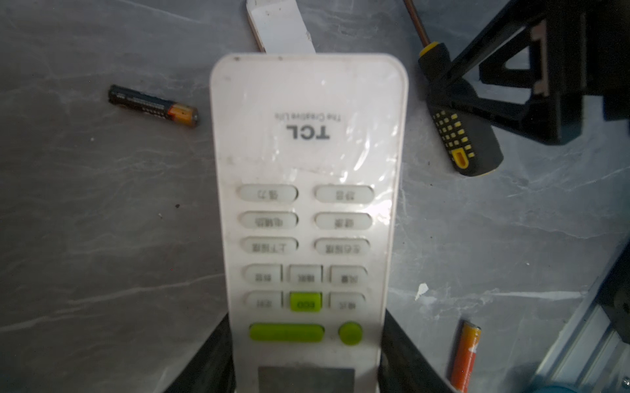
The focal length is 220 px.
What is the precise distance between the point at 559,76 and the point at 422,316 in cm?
14.7

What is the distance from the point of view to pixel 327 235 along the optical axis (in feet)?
0.226

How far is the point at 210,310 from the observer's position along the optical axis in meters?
0.130

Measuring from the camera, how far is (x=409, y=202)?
16.3cm

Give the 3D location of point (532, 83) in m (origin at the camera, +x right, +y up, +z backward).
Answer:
(0.105, 0.047, -0.102)

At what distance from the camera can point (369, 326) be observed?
0.075 m

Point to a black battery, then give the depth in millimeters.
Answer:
(153,105), 120 millimeters

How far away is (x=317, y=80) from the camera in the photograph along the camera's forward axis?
0.060 metres

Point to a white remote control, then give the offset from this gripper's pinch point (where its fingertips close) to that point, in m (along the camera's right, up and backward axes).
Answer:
(307, 136), offset (0.001, 0.066, 0.031)

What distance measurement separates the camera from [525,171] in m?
0.191

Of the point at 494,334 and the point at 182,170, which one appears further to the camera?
the point at 494,334

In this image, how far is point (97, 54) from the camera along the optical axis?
4.90 inches

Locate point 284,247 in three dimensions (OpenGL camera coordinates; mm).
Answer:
(-7, -16, -70)

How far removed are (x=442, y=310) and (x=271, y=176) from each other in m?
0.172

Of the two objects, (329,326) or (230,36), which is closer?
(329,326)

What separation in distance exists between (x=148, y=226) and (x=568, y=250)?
13.14 inches

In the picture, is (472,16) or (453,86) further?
(472,16)

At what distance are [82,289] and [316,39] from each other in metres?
0.198

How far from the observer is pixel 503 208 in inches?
7.22
